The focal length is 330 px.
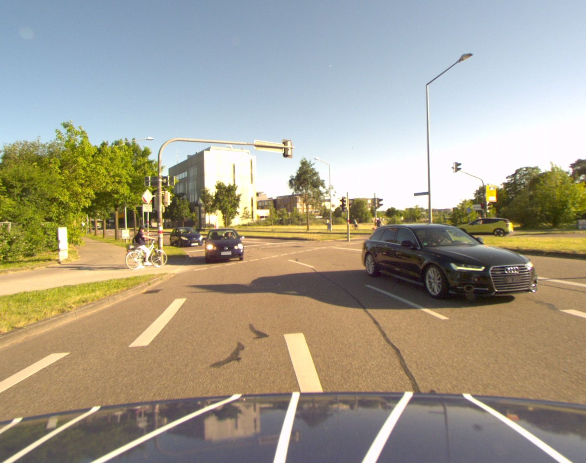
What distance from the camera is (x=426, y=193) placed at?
66.0 ft

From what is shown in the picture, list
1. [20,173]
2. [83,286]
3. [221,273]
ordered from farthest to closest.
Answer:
[20,173] → [221,273] → [83,286]

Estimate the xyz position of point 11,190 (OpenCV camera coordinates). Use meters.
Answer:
(-15.12, -2.22, 18.09)

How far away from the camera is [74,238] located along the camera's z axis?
896 inches

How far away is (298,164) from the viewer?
2029 inches

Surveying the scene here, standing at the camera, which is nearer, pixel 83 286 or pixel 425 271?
pixel 425 271

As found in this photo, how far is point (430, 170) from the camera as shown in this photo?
1998cm

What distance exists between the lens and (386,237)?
894cm

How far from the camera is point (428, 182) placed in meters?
20.0

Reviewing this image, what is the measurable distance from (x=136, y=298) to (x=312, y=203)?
43.4 metres

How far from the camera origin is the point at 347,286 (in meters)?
8.64

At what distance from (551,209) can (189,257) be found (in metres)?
40.4

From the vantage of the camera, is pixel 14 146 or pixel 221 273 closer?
pixel 221 273

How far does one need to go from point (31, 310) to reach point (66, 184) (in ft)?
59.4

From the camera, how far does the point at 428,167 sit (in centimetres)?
1991

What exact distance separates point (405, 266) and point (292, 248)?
13419 millimetres

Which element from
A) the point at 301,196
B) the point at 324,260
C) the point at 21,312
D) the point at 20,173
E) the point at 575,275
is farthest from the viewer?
the point at 301,196

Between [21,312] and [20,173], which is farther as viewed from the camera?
[20,173]

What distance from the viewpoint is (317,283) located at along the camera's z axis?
30.5 feet

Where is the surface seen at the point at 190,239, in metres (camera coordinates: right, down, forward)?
(-7.52, 0.59, 24.83)

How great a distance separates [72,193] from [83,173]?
1.53 m

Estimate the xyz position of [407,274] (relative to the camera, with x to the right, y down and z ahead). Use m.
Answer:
(2.53, 0.95, 7.32)

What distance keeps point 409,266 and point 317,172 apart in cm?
4230
